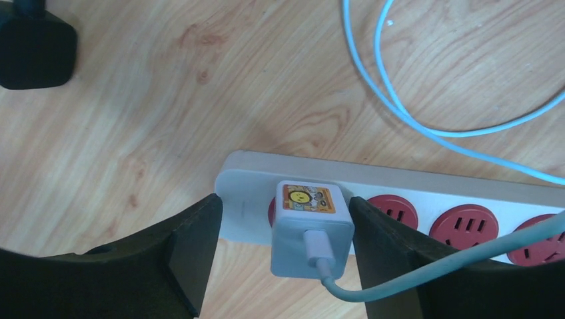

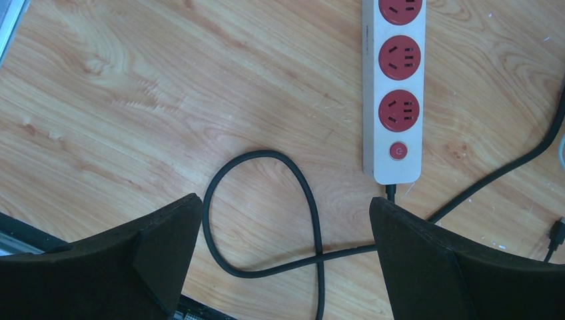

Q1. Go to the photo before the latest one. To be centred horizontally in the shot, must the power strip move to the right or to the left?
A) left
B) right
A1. A

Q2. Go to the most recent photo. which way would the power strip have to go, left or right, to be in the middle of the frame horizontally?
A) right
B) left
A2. B

